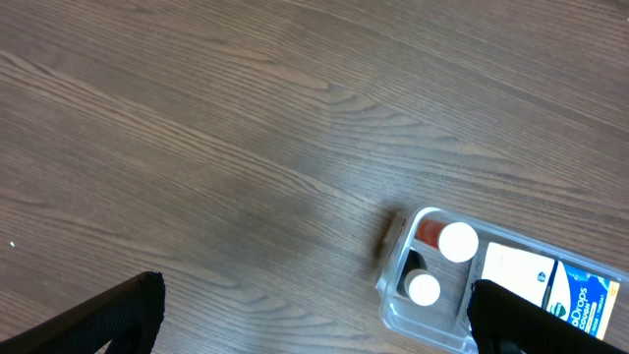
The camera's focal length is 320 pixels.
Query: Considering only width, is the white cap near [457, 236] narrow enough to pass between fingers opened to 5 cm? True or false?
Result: True
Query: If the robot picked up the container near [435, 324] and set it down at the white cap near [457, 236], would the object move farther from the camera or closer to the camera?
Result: Closer
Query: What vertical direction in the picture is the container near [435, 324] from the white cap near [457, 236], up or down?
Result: Down
